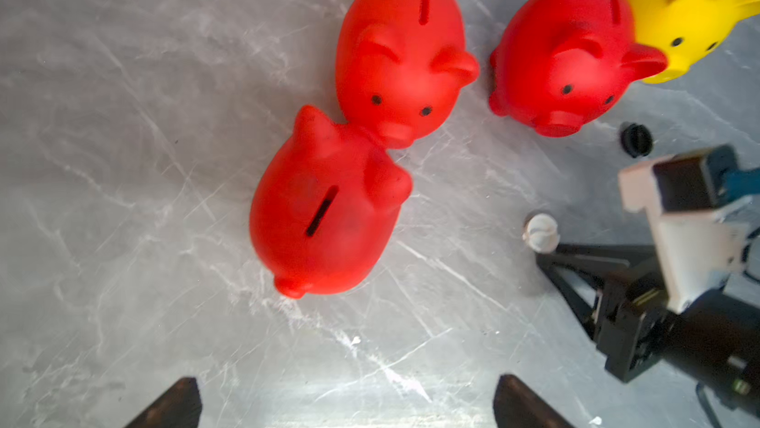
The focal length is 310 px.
sideways move to the red plastic piggy bank at [333, 191]: 10 mm left
the red plastic piggy bank at [333, 191] forward distance from tips along the tool axis: 110 mm
